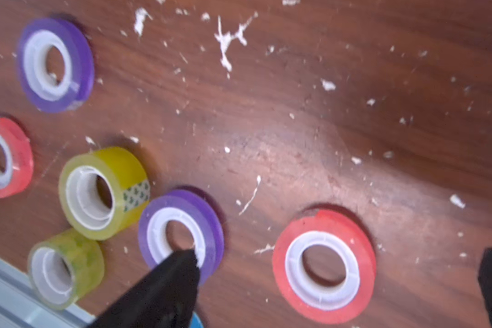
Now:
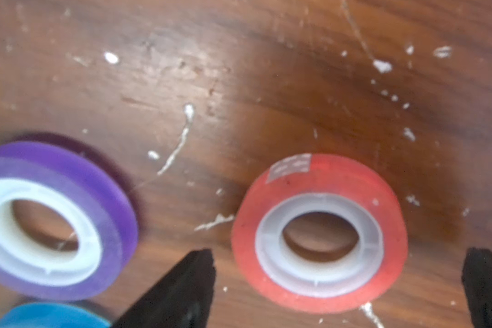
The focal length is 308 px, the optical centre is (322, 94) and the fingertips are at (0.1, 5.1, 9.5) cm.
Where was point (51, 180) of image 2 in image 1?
[190, 211]
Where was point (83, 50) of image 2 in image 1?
[216, 145]
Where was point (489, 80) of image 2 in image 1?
[417, 172]
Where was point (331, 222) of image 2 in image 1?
[332, 257]
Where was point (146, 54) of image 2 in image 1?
[242, 149]
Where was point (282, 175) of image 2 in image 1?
[301, 218]
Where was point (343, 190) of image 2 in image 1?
[333, 230]
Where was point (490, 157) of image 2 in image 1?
[427, 222]
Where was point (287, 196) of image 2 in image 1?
[303, 232]
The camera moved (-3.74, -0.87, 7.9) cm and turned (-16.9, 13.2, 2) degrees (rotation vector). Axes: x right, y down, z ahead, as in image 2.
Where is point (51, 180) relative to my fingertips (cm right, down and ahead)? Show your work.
Same point in image 1: (190, 211)
Lens distortion: small
Corrected for the turn = (190, 211) rotated by (16.9, -13.2, -2) degrees = (112, 129)
Disparity in x = 112 - 51 = 61 px
Pixels from centre = 112 - 322 = -210 px
Depth = (focal length * move right - pixels from centre * move ahead) / disparity = (308 * (-3.74) - (-210) * 7.9) / 61 = (-1151.92 - (-1659)) / 61 = 507.08 / 61 = 8.3 cm
Right of the camera = (x - centre x) * depth / focal length = (51 - 322) * 8.3 / 308 = -7.3 cm
Down from the camera = (y - centre y) * depth / focal length = (180 - 94) * 8.3 / 308 = 2.3 cm
From the fingertips = (right, down, depth) - fingertips = (-7.3, 2.3, 8.3) - (0.1, 5.1, 9.5) = (-7.4, -2.8, -1.2) cm
Is that point where the fingertips would close? no
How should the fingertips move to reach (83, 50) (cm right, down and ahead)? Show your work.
Same point in image 1: (216, 145)
Lens distortion: small
Corrected for the turn = (216, 145) rotated by (16.9, -13.2, -2) degrees = (129, 59)
Disparity in x = 129 - 83 = 46 px
Pixels from centre = 129 - 322 = -193 px
Depth = (focal length * move right - pixels from centre * move ahead) / disparity = (308 * (-3.74) - (-193) * 7.9) / 46 = (-1151.92 - (-1524.7)) / 46 = 372.78 / 46 = 8.1 cm
Right of the camera = (x - centre x) * depth / focal length = (83 - 322) * 8.1 / 308 = -6.3 cm
Down from the camera = (y - centre y) * depth / focal length = (50 - 94) * 8.1 / 308 = -1.2 cm
From the fingertips = (right, down, depth) - fingertips = (-6.3, -1.2, 8.1) - (0.1, 5.1, 9.5) = (-6.4, -6.3, -1.4) cm
Is that point where the fingertips would close? no
